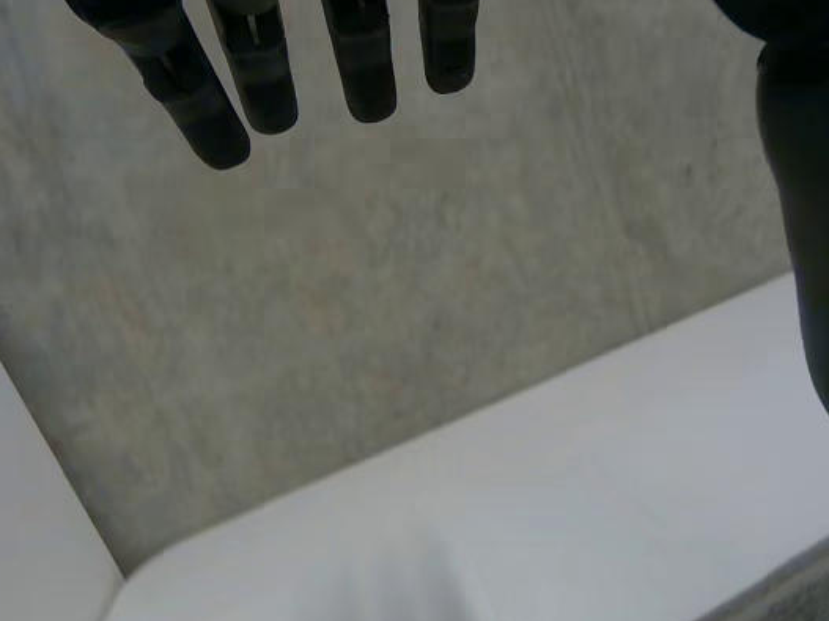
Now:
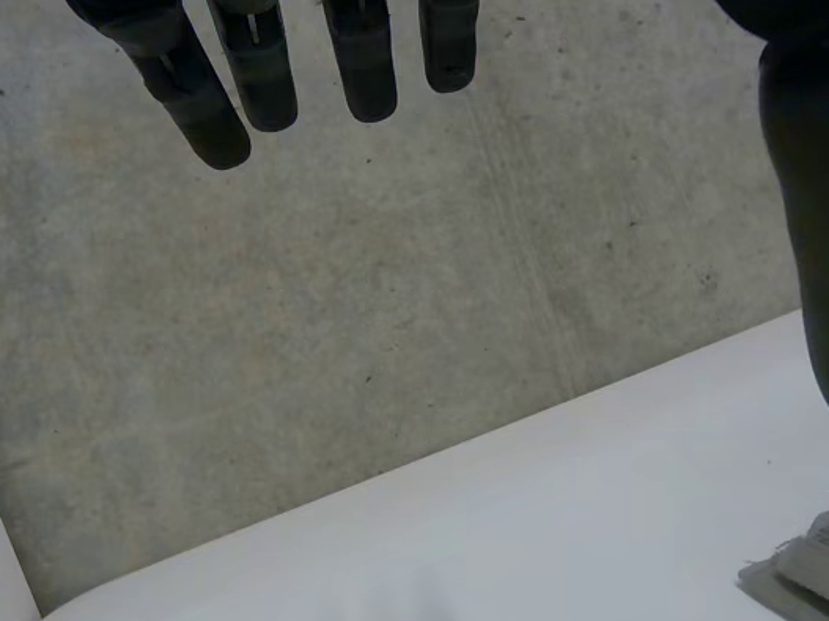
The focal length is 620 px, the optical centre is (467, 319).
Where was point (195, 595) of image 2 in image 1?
[287, 562]
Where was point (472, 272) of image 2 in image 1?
[543, 203]
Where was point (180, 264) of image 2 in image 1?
[227, 208]
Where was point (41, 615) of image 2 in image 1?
[124, 576]
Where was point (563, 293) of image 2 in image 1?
[639, 222]
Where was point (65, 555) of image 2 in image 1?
[138, 516]
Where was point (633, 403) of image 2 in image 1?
[724, 344]
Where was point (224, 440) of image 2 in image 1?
[289, 394]
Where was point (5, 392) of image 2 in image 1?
[56, 354]
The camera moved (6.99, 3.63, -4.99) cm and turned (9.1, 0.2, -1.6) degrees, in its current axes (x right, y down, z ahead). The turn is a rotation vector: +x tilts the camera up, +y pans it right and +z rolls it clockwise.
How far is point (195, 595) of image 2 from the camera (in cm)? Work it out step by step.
Same point in image 1: (287, 562)
Lens distortion: small
With the camera's turn undone = (287, 562) rotated by (-9.1, -0.2, 1.6) degrees = (261, 679)
Shift in y = 679 − 595 = 84 px
Pixels from centre = 679 − 319 = 360 px
Depth = (focal length × move down − pixels from centre × move ahead) / shift = (620 × 3.63 − 360 × (-4.99)) / 84 = (2250.6 − (-1796.4)) / 84 = 4047 / 84 = 48.2 cm
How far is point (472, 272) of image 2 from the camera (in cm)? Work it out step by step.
Same point in image 1: (543, 203)
Lens distortion: small
With the camera's turn undone = (543, 203) rotated by (-9.1, -0.2, 1.6) degrees = (541, 305)
Shift in x = 541 − 472 = 69 px
Pixels from centre = 541 − 467 = 74 px
Depth = (focal length × move right − pixels from centre × move ahead) / shift = (620 × 6.99 − 74 × (-4.99)) / 69 = (4333.8 − (-369.26)) / 69 = 4703.06 / 69 = 68.2 cm
